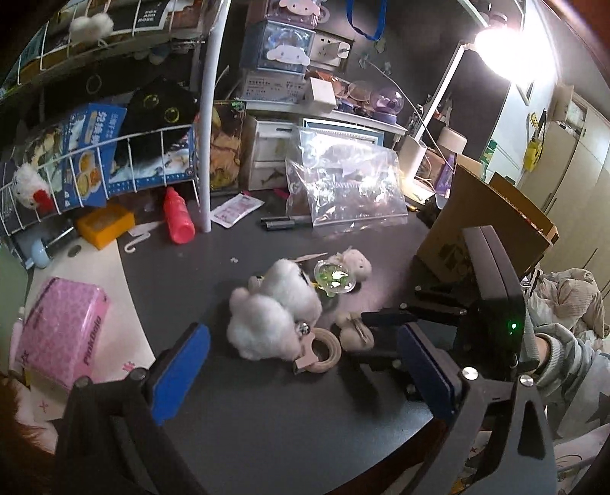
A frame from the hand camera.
how far apart point (x=226, y=157) and point (x=329, y=66)
(Unit: inches) Answer: ~14.2 inches.
Is point (x=307, y=451) farther from the camera than point (x=347, y=404), or is it the other way around? Answer: Point (x=347, y=404).
Could you estimate how far point (x=364, y=396) is from the camera? (Unit: inches) Answer: ~7.2 inches.
Along the viewing direction, how far away is point (x=430, y=281)? (Unit: inches) Answer: ~12.5 inches.
